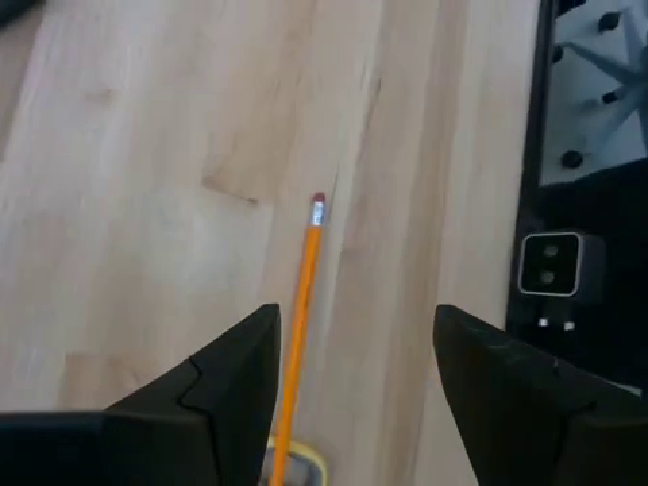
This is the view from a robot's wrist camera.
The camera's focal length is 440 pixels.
The spot at x=335, y=47 — depth?
(A) 47.8 centimeters
(B) 84.2 centimeters
(C) 27.1 centimeters
C
The spot at x=336, y=127 — depth?
(A) 42.8 centimeters
(B) 16.9 centimeters
(C) 26.9 centimeters
C
The spot at x=424, y=405 — depth?
(A) 5.1 centimeters
(B) 16.1 centimeters
(C) 28.5 centimeters
(D) 9.1 centimeters
C
The spot at x=474, y=65 — depth?
(A) 15.2 centimeters
(B) 31.8 centimeters
(C) 22.0 centimeters
B
The spot at x=262, y=74 — depth?
(A) 25.1 centimeters
(B) 43.0 centimeters
A
